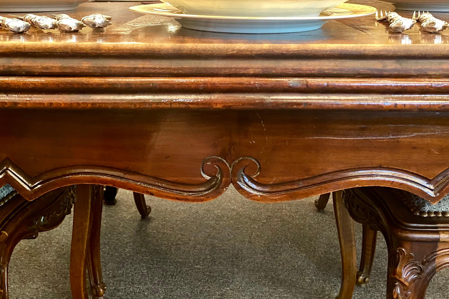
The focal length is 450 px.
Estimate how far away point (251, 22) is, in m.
0.487
